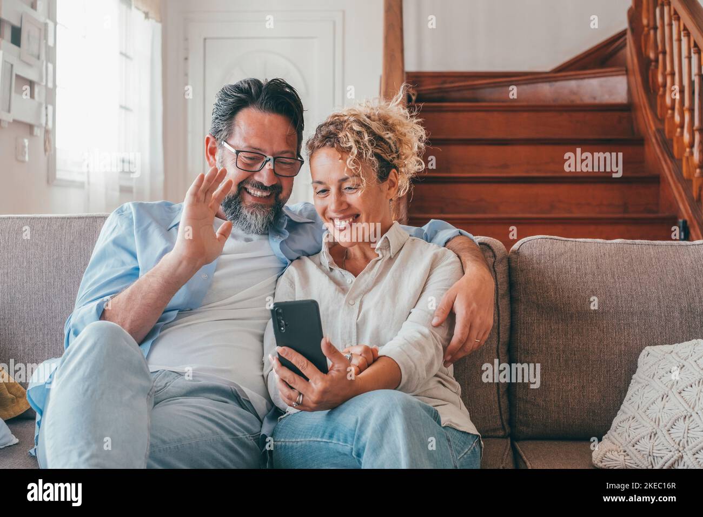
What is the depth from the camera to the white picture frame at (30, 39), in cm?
278.7
